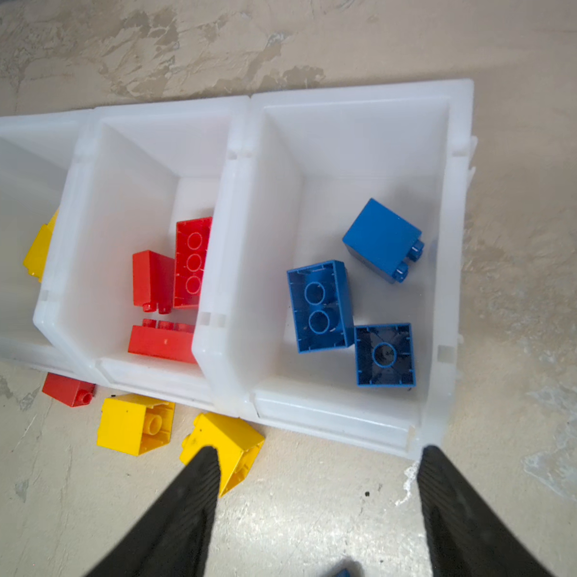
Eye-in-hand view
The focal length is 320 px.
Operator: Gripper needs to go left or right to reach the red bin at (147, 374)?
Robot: left
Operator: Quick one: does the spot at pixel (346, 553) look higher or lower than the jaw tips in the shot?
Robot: lower
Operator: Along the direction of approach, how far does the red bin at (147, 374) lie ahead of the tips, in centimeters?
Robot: 11.0
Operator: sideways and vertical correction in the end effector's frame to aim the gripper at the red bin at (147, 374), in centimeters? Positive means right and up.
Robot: [-11.9, -6.2]
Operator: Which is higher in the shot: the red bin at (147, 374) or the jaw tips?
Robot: the red bin at (147, 374)
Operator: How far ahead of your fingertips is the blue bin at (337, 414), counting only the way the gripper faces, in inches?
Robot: 2.8
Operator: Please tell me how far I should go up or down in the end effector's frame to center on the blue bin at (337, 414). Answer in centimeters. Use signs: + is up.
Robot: -5.3
